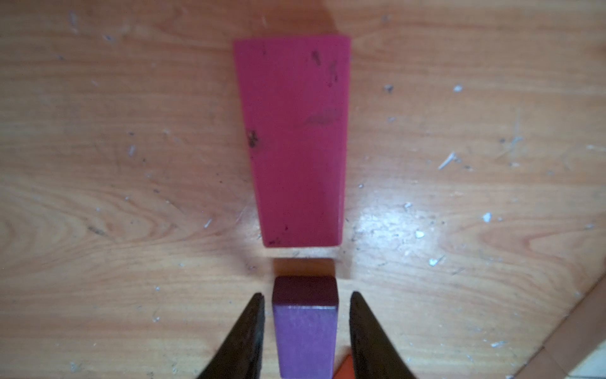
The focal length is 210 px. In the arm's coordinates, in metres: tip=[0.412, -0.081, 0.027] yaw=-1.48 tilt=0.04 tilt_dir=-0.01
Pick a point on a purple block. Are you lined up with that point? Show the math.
Purple block: pixel (305, 335)
Going straight down, the gripper lands at: (306, 303)
Error right in the image ≈ -0.001 m
Error up in the image ≈ -0.011 m
Image right, in the arm's axes = (cos(yaw), sin(yaw)) = (cos(-1.48), sin(-1.48)) = (0.091, -0.996)
Image up, in the arm's axes = (-sin(yaw), cos(yaw)) = (0.996, 0.091)
Move = error right * image right + error up * image up = -0.001 * (0.091, -0.996) + (-0.011) * (0.996, 0.091) = (-0.011, 0.000) m
Target = tip + move = (0.412, -0.081) + (-0.011, 0.000) = (0.401, -0.081) m
Length of the move = sqrt((-0.011)^2 + 0.000^2) = 0.011 m
Lined up (within 0.02 m)? 0.011 < 0.02, so yes
